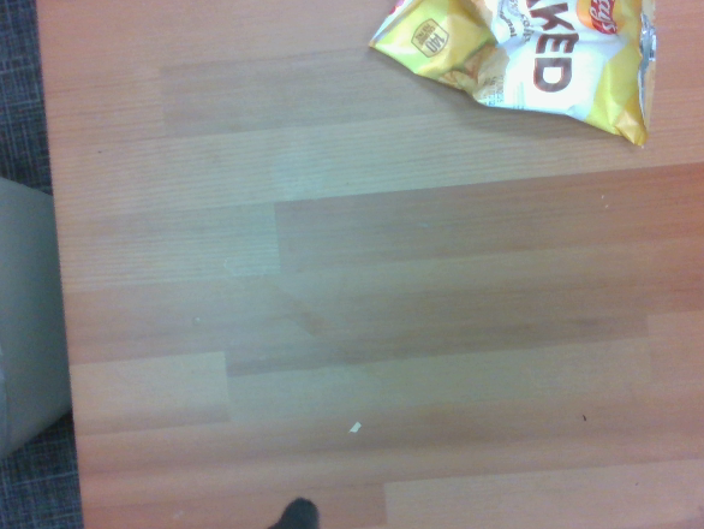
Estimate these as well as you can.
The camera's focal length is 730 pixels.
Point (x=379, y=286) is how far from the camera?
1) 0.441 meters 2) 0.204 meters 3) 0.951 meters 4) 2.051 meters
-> 1)
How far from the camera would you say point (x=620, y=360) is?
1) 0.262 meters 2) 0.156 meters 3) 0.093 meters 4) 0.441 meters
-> 4)
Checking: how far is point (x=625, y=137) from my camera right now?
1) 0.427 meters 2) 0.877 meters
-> 1)
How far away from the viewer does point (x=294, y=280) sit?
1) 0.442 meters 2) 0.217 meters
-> 1)
